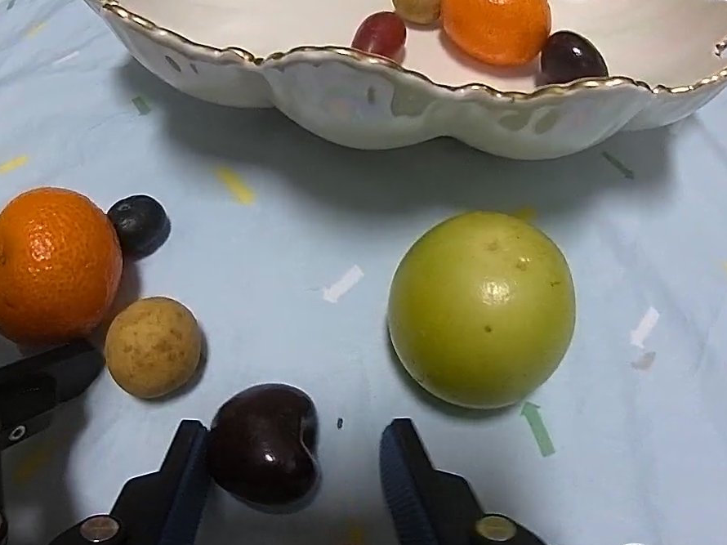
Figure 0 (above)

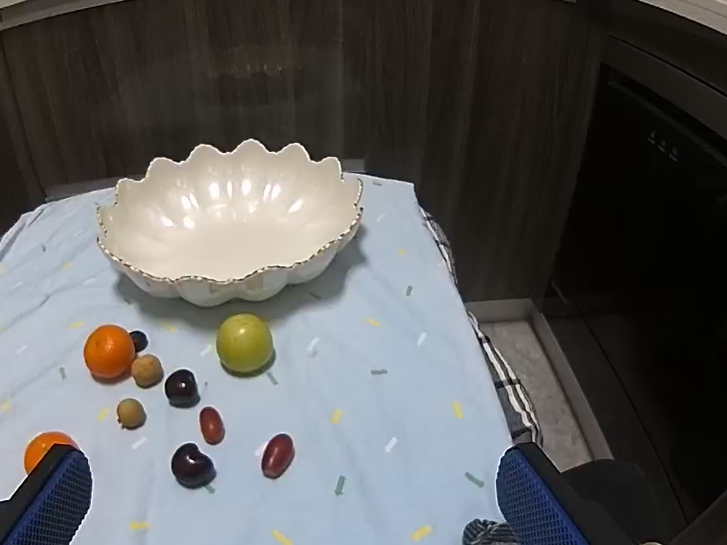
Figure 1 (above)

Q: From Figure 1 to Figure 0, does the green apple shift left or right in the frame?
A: Right
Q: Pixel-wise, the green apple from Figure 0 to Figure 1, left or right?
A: Left
